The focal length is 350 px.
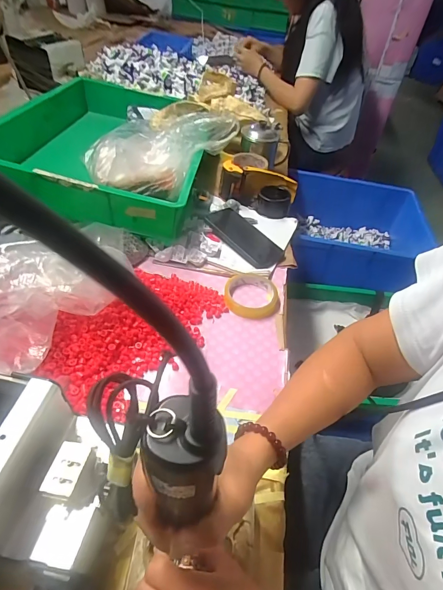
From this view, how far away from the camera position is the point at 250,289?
2.033 ft

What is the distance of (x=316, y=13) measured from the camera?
1364 mm

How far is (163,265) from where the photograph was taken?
2.136 ft

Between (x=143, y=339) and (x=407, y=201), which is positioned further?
(x=407, y=201)

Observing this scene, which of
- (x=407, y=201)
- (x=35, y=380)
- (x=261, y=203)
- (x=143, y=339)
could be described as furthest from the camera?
(x=407, y=201)

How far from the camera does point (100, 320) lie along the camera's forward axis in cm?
50.5

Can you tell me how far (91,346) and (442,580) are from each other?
1.436ft

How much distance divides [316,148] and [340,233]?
0.40m

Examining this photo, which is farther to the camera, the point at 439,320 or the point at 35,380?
the point at 35,380

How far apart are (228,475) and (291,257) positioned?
517 millimetres

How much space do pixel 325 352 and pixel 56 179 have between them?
516 millimetres

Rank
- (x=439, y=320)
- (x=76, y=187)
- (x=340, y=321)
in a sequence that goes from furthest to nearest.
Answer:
(x=340, y=321) → (x=76, y=187) → (x=439, y=320)

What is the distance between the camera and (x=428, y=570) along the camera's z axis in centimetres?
19.1

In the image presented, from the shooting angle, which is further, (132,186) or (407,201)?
(407,201)

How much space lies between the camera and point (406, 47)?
1.93 m

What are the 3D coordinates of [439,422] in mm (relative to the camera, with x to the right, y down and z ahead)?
(149, 88, 219)

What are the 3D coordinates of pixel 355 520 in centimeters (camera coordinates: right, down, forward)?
(14.7, 24.8, 34.6)

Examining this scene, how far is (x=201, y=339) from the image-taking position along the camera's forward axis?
1.710ft

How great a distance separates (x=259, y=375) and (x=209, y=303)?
15.3cm

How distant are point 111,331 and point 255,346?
21.2 centimetres

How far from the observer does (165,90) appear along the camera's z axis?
1215 millimetres

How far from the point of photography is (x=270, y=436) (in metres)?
0.28

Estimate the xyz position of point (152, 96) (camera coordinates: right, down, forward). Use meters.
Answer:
(-0.204, -0.598, 1.143)
